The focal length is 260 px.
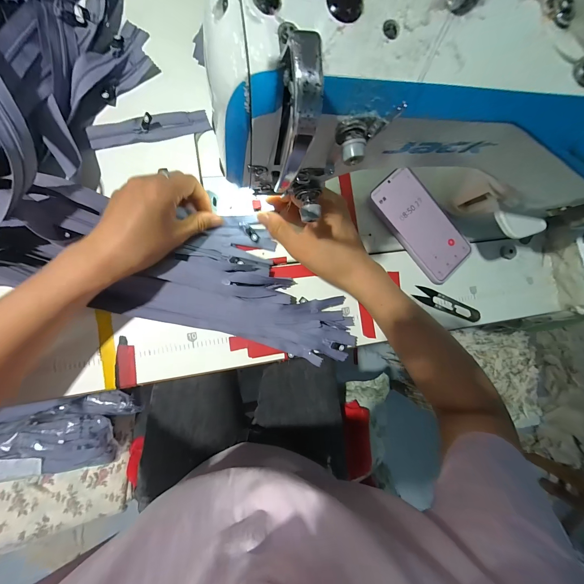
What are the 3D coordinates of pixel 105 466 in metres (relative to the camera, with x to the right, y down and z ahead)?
(-0.415, 0.390, 0.576)

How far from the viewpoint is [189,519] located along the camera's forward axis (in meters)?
0.23

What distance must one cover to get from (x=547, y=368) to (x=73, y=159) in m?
2.03

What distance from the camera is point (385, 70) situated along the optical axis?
12.2 cm

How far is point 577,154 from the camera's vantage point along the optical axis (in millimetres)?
177

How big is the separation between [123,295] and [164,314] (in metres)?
0.05

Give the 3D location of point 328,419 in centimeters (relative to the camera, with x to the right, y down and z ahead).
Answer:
(6.9, 24.4, 49.2)

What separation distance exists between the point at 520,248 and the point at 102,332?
580mm

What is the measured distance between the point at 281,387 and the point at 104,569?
1.084 feet

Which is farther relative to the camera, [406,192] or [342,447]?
[342,447]

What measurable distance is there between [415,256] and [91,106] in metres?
0.44

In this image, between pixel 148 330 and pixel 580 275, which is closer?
pixel 148 330

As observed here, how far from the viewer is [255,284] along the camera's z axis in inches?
12.04

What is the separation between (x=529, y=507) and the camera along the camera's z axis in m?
0.21

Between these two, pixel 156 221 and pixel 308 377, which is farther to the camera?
pixel 308 377

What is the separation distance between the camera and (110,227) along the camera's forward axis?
24.0 centimetres

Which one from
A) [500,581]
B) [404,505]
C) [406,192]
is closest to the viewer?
[500,581]

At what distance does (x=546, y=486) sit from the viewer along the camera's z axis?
1.40 m

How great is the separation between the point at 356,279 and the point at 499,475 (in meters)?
0.22

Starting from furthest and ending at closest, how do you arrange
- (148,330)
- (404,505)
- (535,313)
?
(535,313), (148,330), (404,505)

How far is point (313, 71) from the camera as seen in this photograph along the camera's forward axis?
9.5cm

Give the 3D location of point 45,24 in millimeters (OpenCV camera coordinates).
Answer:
(-266, -288, 278)

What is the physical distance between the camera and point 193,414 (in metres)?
0.41
